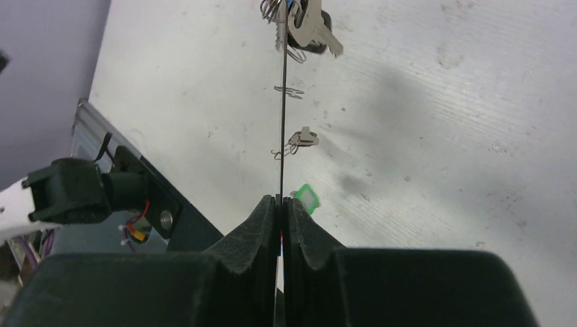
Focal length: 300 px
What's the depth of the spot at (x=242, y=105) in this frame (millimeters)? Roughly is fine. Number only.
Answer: 383
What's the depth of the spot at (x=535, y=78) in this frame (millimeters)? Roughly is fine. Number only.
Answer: 223
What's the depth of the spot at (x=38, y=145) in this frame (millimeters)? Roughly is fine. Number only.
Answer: 607
